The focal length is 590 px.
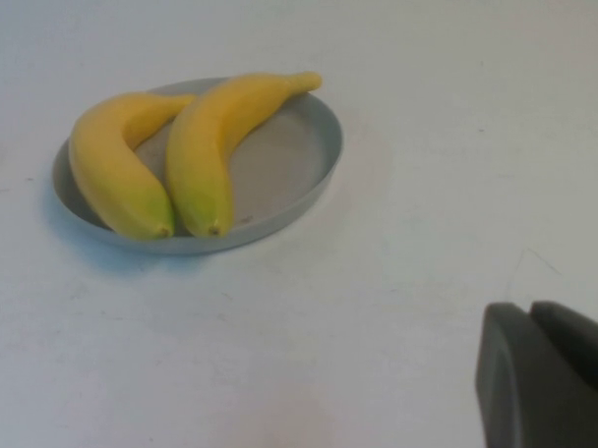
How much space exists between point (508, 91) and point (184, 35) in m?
0.30

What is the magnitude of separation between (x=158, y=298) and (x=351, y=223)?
118 mm

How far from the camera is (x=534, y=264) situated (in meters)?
0.32

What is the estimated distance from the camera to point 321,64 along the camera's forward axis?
1.673 feet

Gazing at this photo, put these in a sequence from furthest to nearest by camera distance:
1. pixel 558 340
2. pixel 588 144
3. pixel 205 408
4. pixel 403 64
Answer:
pixel 403 64, pixel 588 144, pixel 205 408, pixel 558 340

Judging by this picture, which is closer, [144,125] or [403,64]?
[144,125]

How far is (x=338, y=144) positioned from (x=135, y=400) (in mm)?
204

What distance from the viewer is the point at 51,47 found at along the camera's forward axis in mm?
562

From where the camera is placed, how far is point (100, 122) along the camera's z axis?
1.186ft

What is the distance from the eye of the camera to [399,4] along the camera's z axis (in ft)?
1.97

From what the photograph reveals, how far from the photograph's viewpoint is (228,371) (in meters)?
0.28

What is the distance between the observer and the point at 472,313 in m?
0.29

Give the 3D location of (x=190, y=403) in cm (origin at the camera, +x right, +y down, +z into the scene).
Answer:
(-4.8, 8.0, 26.5)

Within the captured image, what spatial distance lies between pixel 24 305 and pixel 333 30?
1.233 feet

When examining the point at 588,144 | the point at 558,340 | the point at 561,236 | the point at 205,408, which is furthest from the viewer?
the point at 588,144

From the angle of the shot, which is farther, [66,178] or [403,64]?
[403,64]

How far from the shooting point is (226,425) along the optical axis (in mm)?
255

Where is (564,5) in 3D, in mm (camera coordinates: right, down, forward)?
(253, -209, 578)

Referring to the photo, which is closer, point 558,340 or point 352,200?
point 558,340

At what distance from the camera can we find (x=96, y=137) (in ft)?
1.14

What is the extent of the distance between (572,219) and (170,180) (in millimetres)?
228

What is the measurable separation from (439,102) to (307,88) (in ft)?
0.33

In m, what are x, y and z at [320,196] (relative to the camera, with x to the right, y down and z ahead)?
(0.013, -0.017, 0.371)
